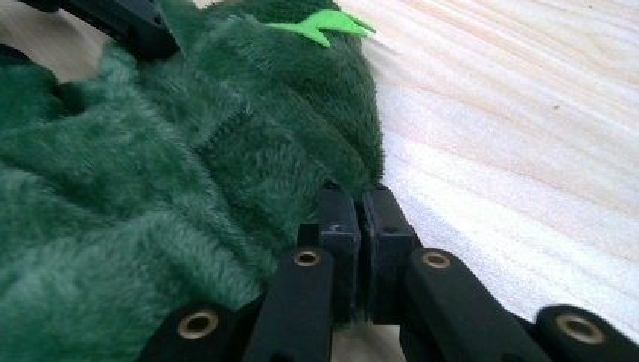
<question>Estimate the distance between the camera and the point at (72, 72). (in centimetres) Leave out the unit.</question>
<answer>16.4</answer>
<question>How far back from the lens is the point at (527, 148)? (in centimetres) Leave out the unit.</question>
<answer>11.6</answer>
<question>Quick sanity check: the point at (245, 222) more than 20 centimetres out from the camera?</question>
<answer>No.</answer>
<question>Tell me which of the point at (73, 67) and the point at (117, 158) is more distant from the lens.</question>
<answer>point at (73, 67)</answer>
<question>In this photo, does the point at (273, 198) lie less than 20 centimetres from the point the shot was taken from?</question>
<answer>Yes.</answer>
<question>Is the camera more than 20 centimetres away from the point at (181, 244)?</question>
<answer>No.</answer>
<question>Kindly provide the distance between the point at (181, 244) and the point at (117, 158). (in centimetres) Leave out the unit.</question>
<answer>3.0</answer>
